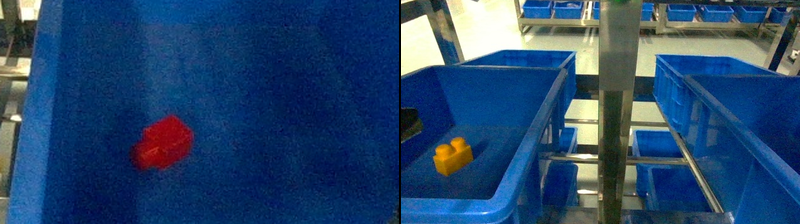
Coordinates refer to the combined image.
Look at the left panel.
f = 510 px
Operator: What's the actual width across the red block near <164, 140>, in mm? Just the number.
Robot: 44
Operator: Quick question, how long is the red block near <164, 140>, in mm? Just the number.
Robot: 64
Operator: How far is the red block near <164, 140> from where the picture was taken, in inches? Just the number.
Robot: 18.4
